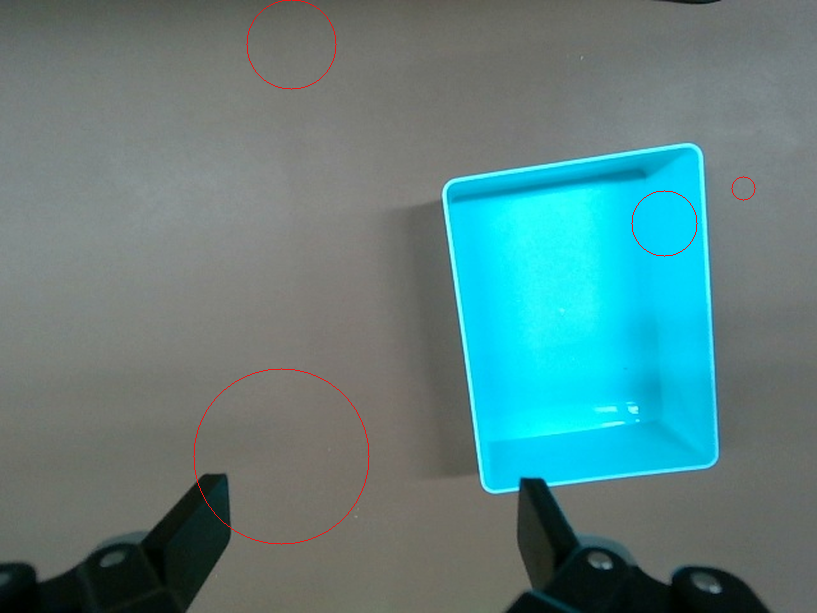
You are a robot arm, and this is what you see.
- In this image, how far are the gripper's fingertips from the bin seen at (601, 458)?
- Approx. 44.1 cm
